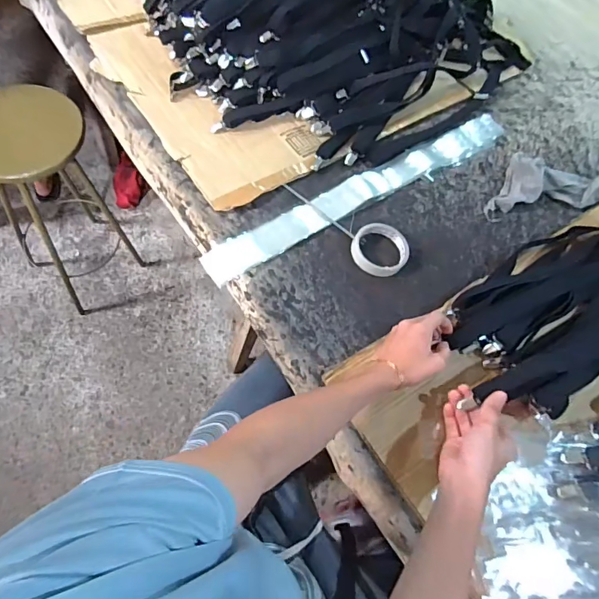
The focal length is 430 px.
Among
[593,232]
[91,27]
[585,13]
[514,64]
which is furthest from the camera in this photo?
[585,13]

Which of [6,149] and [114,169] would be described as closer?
[6,149]

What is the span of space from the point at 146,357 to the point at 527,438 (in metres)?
1.11

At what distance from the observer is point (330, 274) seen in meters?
0.69

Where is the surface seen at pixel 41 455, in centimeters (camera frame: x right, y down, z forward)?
(-78.1, 47.2, 117.7)

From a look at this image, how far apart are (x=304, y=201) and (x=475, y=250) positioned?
11.84 inches

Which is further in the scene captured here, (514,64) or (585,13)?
(585,13)

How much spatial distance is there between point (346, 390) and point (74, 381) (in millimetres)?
1131

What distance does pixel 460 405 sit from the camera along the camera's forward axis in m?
0.59

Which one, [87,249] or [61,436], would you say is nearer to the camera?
[61,436]

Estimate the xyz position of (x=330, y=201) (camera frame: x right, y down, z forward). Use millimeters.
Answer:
(47, -168, 755)

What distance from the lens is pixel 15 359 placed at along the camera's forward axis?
128.1 centimetres

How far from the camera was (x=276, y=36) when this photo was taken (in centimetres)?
82.9

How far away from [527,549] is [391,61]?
873mm

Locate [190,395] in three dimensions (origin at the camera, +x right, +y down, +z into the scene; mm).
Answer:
(-361, 315, 1342)

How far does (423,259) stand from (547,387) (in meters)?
0.26

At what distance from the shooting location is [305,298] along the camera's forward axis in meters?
0.67

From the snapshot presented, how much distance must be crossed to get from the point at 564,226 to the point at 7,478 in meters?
1.50

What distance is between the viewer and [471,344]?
66.0 centimetres

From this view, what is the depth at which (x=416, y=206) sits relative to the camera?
797 mm

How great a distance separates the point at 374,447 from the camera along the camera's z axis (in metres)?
0.57

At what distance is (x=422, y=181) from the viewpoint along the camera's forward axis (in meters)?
0.82

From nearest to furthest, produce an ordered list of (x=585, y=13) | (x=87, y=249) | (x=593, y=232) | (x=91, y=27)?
1. (x=593, y=232)
2. (x=91, y=27)
3. (x=585, y=13)
4. (x=87, y=249)
